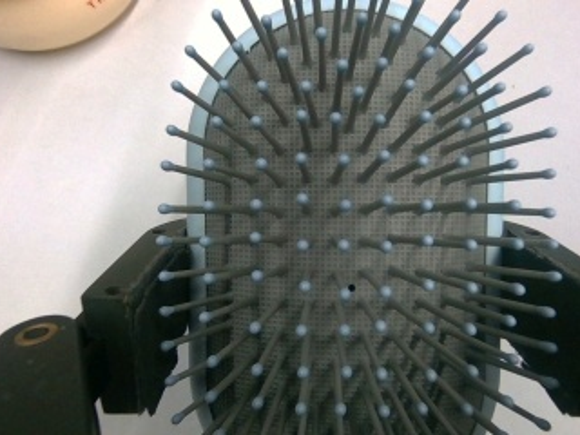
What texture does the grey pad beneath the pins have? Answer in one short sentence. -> It has a fine grid of tiny dots.
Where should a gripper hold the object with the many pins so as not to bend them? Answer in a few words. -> By its outer side edges
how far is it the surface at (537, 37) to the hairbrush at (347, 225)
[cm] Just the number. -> 18.1
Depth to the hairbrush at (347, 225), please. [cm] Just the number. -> 8.0
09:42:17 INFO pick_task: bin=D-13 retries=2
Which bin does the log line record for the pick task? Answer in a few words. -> Bin D-13
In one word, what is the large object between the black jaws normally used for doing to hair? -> Brushing
